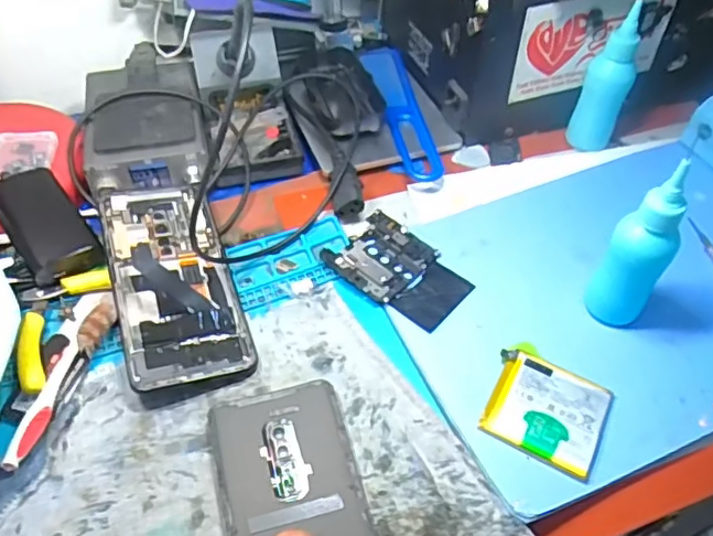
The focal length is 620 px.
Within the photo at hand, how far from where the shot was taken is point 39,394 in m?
0.353

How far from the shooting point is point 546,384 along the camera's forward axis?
0.362 metres

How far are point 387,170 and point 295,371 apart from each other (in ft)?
0.644

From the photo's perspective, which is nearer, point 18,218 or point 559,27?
point 18,218

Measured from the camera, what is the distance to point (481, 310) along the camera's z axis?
0.403 meters

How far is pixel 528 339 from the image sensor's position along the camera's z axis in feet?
1.276

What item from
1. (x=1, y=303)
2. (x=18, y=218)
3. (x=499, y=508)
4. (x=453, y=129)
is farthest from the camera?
(x=453, y=129)

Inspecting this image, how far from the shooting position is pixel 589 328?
0.397 m

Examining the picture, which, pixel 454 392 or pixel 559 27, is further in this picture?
pixel 559 27

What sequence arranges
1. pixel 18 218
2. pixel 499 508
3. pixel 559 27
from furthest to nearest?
pixel 559 27
pixel 18 218
pixel 499 508

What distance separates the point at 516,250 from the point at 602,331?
0.080 metres

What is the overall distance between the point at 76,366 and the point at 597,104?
41.9cm

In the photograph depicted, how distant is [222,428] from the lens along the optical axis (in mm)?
343

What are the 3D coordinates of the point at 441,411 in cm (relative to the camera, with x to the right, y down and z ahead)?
(4.8, 8.2, 35.5)

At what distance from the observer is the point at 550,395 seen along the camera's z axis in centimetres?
35.8

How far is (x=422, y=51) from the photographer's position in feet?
1.786

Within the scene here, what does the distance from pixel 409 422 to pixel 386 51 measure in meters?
0.386

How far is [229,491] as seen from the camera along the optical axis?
0.324 m

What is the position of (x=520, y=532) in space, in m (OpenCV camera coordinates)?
(0.082, 0.132, 0.311)

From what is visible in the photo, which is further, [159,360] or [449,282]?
[449,282]

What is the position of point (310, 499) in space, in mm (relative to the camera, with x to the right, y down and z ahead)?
(-24, 121, 325)

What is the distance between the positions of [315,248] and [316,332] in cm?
6.6

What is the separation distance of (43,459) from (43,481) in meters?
0.012
